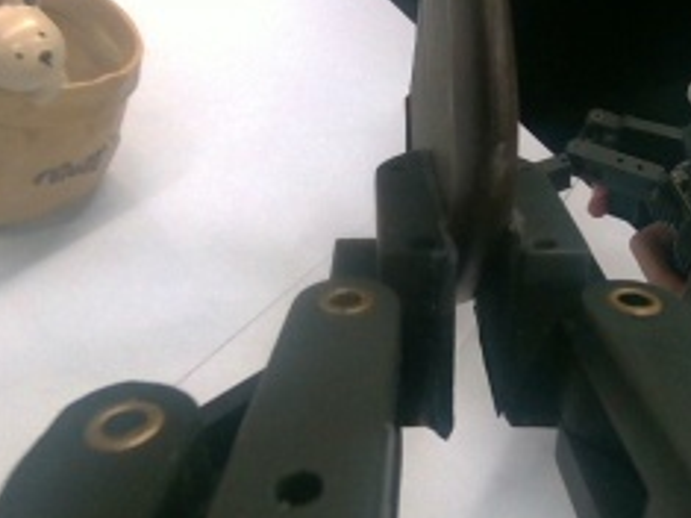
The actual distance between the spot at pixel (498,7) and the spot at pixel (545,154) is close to 518 mm.
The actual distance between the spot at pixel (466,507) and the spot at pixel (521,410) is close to 247 mm.
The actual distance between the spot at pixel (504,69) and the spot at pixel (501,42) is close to 3 mm.
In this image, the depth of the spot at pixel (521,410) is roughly 87 mm.
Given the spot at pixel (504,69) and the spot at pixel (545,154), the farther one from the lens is the spot at pixel (545,154).
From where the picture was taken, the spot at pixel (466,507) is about 309 mm away.
